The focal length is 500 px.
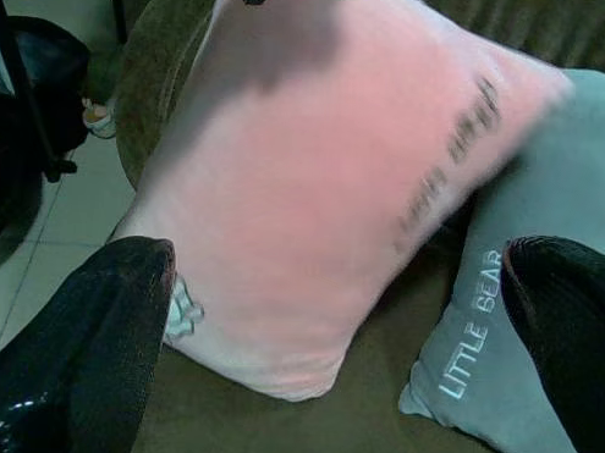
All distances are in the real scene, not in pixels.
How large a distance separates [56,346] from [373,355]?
0.52 m

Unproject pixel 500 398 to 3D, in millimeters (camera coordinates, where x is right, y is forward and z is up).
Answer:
(179, 456, -156)

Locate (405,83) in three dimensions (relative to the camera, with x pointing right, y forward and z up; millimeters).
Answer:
(75, 363, 105)

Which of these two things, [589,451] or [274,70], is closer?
[589,451]

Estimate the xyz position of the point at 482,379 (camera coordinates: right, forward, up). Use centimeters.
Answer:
(16.7, 47.0, -14.2)

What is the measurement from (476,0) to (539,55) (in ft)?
0.33

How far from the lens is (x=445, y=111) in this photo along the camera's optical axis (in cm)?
36.9

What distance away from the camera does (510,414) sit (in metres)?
0.45

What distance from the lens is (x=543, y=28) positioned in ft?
1.91

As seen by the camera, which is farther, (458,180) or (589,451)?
(458,180)

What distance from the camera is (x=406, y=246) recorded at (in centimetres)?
41.1

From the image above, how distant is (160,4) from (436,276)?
46.4cm

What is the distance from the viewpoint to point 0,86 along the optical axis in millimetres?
980

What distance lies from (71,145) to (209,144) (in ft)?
3.19

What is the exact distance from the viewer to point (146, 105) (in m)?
0.55

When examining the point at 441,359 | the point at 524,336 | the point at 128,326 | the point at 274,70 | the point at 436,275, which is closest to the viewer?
the point at 128,326

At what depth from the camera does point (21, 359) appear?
2.46 inches

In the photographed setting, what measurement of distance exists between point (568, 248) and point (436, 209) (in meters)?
0.32

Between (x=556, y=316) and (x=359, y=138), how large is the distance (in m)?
0.29

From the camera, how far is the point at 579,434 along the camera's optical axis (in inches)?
3.31

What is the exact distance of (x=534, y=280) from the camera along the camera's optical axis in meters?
0.09

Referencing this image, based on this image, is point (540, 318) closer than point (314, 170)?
Yes

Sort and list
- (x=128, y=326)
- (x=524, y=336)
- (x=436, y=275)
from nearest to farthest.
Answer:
(x=128, y=326) → (x=524, y=336) → (x=436, y=275)
